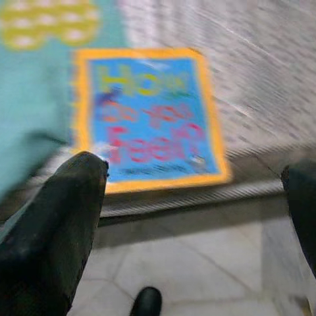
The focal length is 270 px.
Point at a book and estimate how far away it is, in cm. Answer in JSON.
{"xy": [151, 118], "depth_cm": 29.3}
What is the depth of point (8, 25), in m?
0.317
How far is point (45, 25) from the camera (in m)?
0.322
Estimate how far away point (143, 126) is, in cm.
28.9
